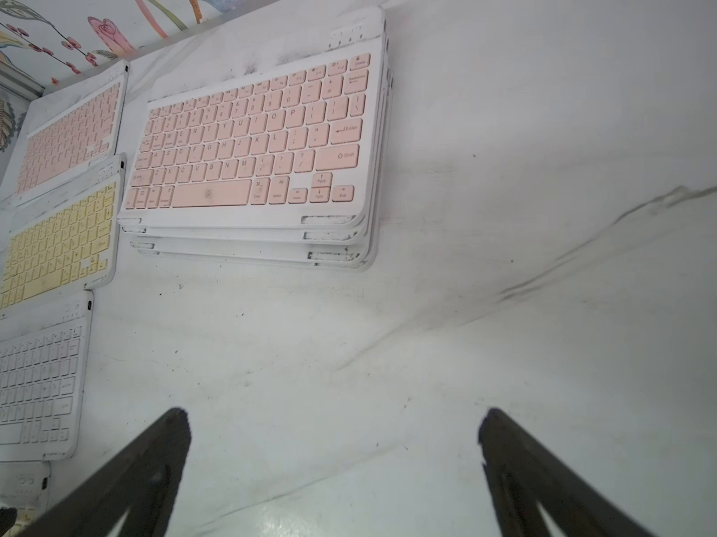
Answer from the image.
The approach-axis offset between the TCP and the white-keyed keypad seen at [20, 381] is 18 cm.
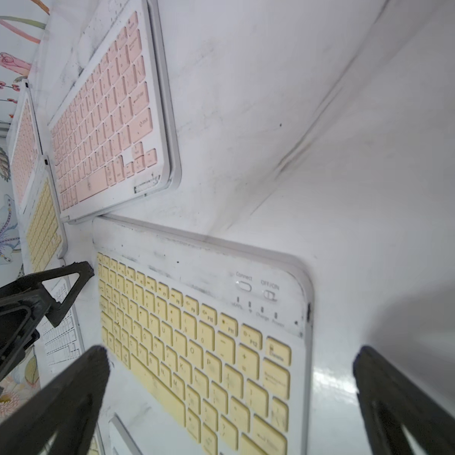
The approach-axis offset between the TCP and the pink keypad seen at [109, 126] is 16 cm.
